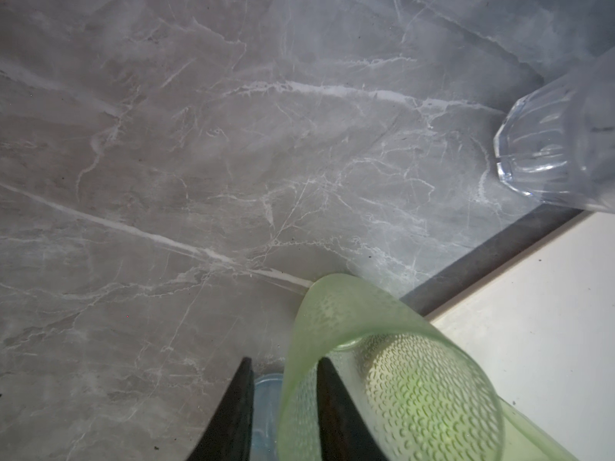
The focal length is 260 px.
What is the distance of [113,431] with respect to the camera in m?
0.19

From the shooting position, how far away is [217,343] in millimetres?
187

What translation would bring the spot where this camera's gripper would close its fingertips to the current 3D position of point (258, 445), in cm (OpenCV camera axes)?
(-3.0, 10.6, 10.5)

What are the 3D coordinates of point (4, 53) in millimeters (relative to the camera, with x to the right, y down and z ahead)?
(-202, -110, 153)

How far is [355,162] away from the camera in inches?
6.92

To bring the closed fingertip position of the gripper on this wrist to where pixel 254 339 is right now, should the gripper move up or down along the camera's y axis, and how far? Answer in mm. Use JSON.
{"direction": "down", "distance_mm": 26}

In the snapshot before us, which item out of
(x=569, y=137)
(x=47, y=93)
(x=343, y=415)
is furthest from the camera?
(x=47, y=93)

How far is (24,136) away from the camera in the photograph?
16.0cm

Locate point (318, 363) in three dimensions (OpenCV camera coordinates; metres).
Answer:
(0.003, 0.042, 0.090)

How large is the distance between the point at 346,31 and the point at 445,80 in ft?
0.23

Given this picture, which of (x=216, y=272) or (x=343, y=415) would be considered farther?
(x=216, y=272)

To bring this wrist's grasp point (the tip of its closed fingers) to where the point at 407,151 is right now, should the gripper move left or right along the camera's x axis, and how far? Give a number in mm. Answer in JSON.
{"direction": "right", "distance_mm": 74}

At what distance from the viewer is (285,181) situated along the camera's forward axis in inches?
6.88

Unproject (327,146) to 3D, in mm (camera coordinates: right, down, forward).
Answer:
(12, -52, 173)

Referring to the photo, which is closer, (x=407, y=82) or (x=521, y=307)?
(x=407, y=82)

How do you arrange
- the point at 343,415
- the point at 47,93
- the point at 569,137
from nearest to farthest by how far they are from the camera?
1. the point at 343,415
2. the point at 569,137
3. the point at 47,93

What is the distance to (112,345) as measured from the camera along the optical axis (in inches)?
7.20

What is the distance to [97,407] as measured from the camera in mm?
188

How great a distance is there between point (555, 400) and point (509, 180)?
0.504ft

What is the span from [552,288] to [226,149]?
238 mm

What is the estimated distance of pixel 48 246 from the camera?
0.560 ft

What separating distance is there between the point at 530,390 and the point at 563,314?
0.181 feet

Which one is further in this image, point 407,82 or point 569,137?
point 407,82

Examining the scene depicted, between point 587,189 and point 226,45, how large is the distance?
213mm

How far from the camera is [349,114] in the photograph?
0.563 ft

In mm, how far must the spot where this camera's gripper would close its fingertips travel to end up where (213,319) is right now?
109

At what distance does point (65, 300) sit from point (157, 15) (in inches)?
7.75
